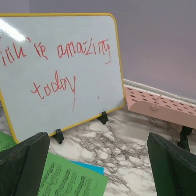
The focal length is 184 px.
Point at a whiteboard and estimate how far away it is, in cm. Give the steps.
Pixel: (49, 70)
Opposite edges: (44, 14), (60, 142)
Size in pixels = √((60 − 44)² + (142 − 14)²) = 129 px
Actual size ≈ 30.1 cm
Distance = focal length × actual size ÷ size in pixels = 184 × 30.1 ÷ 129 = 42.9 cm
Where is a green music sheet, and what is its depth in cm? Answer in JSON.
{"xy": [68, 191], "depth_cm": 40.0}
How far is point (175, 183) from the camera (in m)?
0.092
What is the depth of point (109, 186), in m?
0.433
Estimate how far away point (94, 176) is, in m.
0.441
